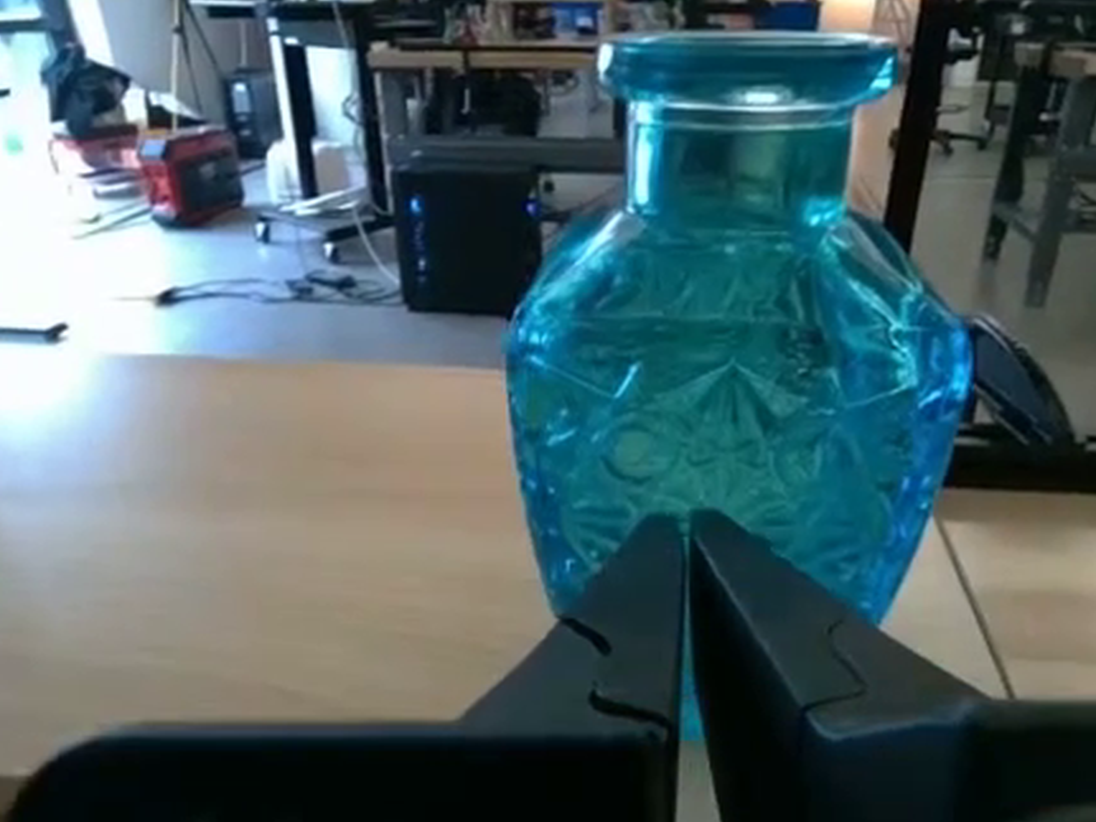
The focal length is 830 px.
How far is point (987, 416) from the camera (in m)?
0.35
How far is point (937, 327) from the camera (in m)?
0.13
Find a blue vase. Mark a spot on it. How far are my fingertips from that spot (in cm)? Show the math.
Where the fingertips would meet: pixel (684, 546), depth ≈ 10.9 cm
Blue vase: pixel (743, 355), depth ≈ 11.9 cm
Forward = object depth - fingertip depth = 11.9 - 10.9 = 1.0 cm
Right of the fingertips ≈ 1.0 cm
Down from the fingertips ≈ -2.6 cm
Straight-line distance = √(forward² + right² + down²) = √(1.0² + 1.0² + (-2.6)²) = 3.0 cm
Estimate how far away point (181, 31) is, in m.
4.44
